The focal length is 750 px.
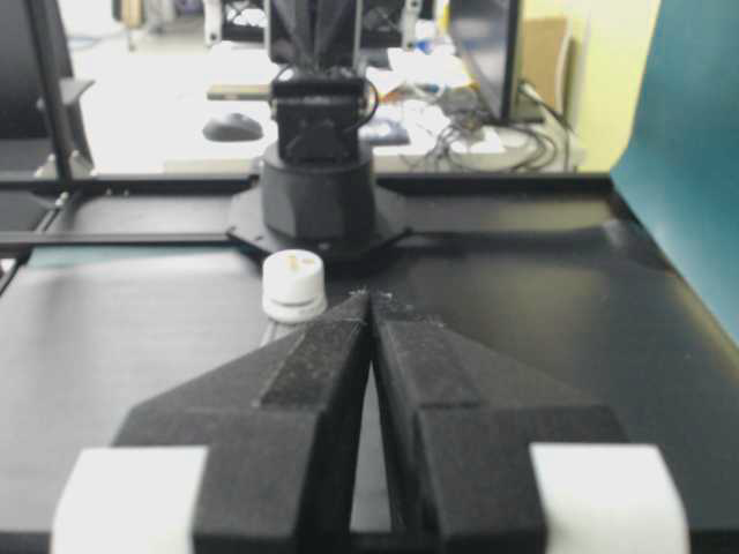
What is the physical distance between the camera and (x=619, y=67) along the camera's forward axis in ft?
6.780

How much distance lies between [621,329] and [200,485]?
576 mm

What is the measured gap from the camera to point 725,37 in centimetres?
60.3

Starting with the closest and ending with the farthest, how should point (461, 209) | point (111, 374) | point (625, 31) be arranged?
1. point (111, 374)
2. point (461, 209)
3. point (625, 31)

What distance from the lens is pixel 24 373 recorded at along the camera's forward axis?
1.818 ft

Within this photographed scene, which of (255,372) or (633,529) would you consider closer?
(633,529)

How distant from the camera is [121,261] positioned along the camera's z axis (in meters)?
0.704

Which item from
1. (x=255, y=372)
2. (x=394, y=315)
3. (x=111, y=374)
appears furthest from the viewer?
(x=111, y=374)

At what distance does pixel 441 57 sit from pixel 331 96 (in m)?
0.807

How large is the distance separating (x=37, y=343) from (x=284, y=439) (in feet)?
1.848

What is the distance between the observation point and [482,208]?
815 mm

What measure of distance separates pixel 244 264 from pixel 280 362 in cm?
59.7

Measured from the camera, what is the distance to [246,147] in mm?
1006

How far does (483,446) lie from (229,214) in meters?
0.665

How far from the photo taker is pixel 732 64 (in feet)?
1.951

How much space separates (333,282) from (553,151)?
0.447 meters

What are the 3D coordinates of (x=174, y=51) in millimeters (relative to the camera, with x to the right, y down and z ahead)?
(-905, -1126, 3575)

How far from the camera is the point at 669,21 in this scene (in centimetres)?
69.3

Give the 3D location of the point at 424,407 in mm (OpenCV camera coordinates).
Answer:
(7, 14, 90)

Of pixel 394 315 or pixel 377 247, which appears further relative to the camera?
pixel 377 247

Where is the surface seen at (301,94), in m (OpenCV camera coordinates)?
(-0.050, -0.155, 0.602)

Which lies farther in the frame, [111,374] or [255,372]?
[111,374]

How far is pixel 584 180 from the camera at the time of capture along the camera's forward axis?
85.9 centimetres
